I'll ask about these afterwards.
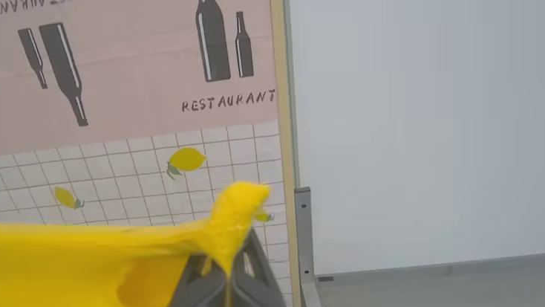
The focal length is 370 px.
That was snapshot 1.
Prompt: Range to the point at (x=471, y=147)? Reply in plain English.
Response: The camera is 0.961 m from the point at (x=471, y=147).

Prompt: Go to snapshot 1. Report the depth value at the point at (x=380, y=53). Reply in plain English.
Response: Looks like 0.860 m.

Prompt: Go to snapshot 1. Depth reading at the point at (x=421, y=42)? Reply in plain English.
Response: Roughly 0.861 m from the viewpoint.

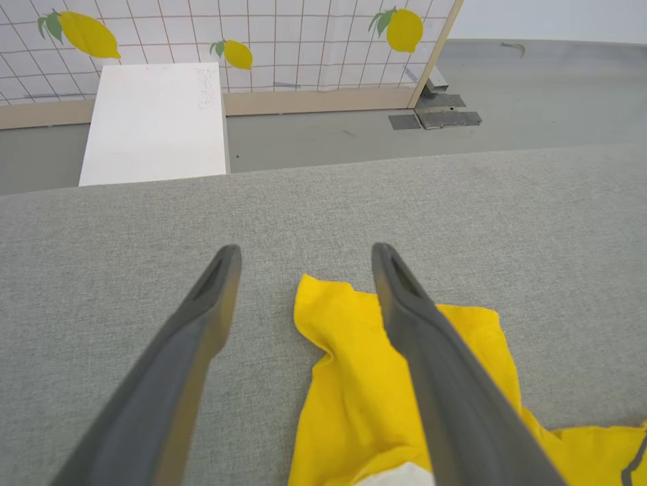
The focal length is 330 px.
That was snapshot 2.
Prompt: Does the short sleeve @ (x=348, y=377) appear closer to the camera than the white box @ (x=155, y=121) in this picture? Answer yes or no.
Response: yes

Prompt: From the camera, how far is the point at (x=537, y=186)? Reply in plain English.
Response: The camera is 0.285 m from the point at (x=537, y=186).

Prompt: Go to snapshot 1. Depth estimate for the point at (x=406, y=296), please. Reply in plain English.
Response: About 1.084 m from the camera.

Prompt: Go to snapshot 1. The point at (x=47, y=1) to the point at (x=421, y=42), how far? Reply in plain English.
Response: Close to 0.739 m.

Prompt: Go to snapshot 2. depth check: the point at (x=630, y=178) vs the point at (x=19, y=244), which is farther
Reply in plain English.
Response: The point at (x=630, y=178) is more distant.

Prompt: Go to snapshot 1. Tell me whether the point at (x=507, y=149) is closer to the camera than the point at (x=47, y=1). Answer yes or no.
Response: no

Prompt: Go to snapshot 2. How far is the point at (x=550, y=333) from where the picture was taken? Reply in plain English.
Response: Its depth is about 0.215 m.

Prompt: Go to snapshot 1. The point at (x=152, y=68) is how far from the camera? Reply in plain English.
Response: Looks like 0.655 m.

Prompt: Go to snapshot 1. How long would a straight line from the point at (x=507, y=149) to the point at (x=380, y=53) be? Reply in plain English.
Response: About 0.406 m.

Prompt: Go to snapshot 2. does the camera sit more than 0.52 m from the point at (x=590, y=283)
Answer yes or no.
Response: no

